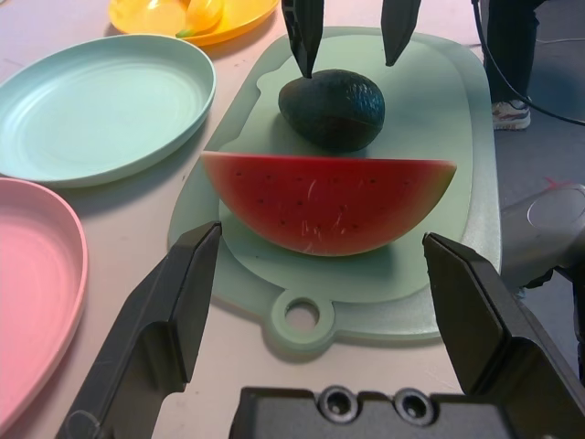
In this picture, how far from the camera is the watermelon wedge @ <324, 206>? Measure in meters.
0.193 m
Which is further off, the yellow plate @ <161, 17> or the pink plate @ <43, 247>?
the yellow plate
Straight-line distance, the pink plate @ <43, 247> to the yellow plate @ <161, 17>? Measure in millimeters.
313 mm
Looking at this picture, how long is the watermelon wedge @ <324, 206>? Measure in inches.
4.4 in
